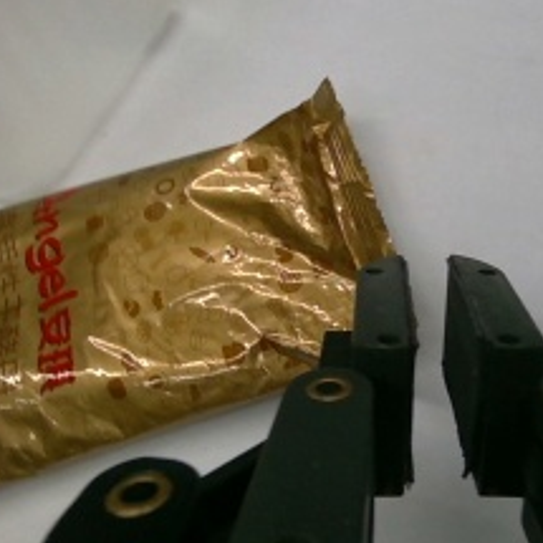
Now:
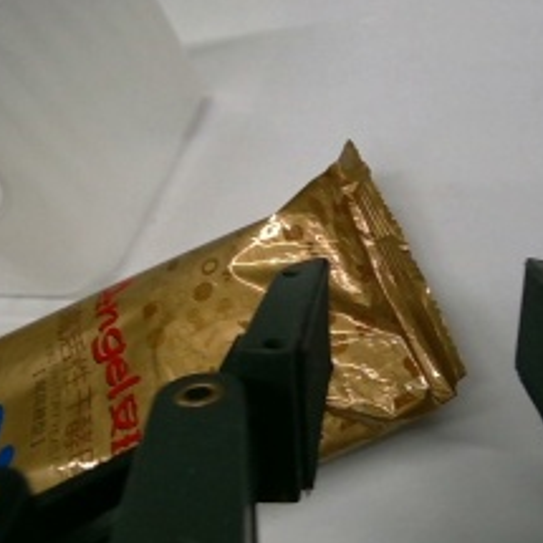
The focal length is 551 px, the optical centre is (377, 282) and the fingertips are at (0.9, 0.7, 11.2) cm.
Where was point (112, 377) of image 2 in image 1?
[46, 289]
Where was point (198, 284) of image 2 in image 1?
[150, 203]
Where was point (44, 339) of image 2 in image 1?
out of view
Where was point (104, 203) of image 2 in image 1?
[53, 105]
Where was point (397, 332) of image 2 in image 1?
[353, 278]
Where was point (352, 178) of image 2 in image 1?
[324, 117]
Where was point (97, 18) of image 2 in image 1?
out of view
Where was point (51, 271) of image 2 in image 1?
out of view
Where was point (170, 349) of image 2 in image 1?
[113, 267]
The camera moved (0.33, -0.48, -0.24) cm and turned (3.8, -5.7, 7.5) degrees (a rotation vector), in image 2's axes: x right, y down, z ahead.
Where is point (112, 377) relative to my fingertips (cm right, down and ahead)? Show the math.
Match in image 1: (46, 289)
Lens distortion: small
Without the rotation = (46, 289) rotated by (-3.8, 5.7, -7.5) degrees = (121, 362)
Disparity in y = 362 - 377 = -15 px
Pixels from centre = 362 - 282 = 80 px
Depth = (focal length · move down - pixels from centre · move ahead) / disparity = (551 · (-0.48) - 80 · (-0.24)) / (-15) = (-264.48 - (-19.2)) / (-15) = -245.28 / (-15) = 16.4 cm
Right of the camera = (x - centre x) · depth / focal length = (112 - 377) · 16.4 / 551 = -7.9 cm
Down from the camera = (y - centre y) · depth / focal length = (377 - 282) · 16.4 / 551 = 2.8 cm
From the fingertips = (right, down, depth) - fingertips = (-7.9, 2.8, 16.4) - (0.9, 0.7, 11.2) = (-8.8, 2.1, 5.2) cm
Between the fingers? no
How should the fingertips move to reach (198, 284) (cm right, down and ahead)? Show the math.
Match in image 1: (150, 203)
Lens distortion: small
Without the rotation = (150, 203) rotated by (-3.8, 5.7, -7.5) degrees = (207, 268)
Disparity in y = 268 - 284 = -16 px
Pixels from centre = 268 - 282 = -14 px
Depth = (focal length · move down - pixels from centre · move ahead) / disparity = (551 · (-0.48) - (-14) · (-0.24)) / (-16) = (-264.48 - 3.36) / (-16) = -267.84 / (-16) = 16.7 cm
Right of the camera = (x - centre x) · depth / focal length = (198 - 377) · 16.7 / 551 = -5.4 cm
Down from the camera = (y - centre y) · depth / focal length = (284 - 282) · 16.7 / 551 = 0.1 cm
From the fingertips = (right, down, depth) - fingertips = (-5.4, 0.1, 16.7) - (0.9, 0.7, 11.2) = (-6.3, -0.6, 5.5) cm
Between the fingers? no
